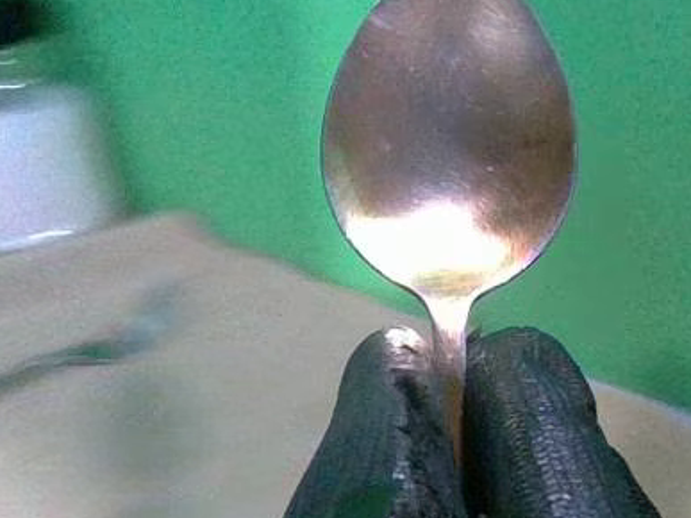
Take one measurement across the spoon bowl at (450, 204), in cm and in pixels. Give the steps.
Physical span ≈ 3.7 cm
Edges: (358, 252), (574, 141)
Apparent span = √((574 - 358)² + (252 - 141)²) = 243 px
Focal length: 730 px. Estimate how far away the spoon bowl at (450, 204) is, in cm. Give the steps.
Depth = focal length × physical span / apparent span = 730 × 3.7 / 243 = 11.1 cm
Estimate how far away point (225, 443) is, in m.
0.31
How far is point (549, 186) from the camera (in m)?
0.11
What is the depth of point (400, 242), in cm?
11.0
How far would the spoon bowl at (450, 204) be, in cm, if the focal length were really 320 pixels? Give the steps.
Depth = focal length × physical span / apparent span = 320 × 3.7 / 243 = 4.9 cm
